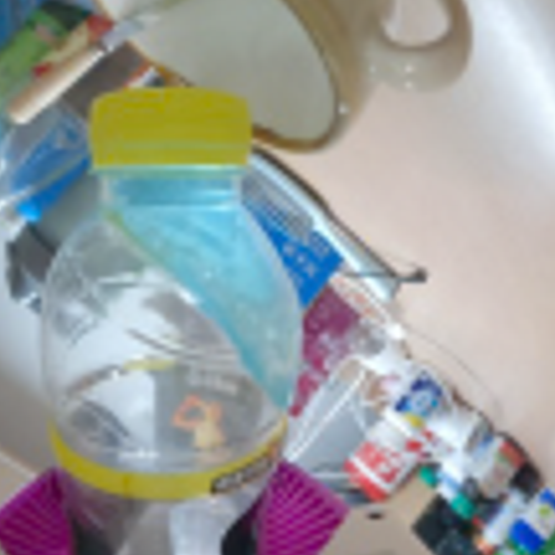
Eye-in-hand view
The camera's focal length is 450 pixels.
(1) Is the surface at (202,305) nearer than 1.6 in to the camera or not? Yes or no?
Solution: No.
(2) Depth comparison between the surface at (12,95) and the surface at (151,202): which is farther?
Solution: The surface at (12,95).
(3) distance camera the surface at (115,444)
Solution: 3.2 in.
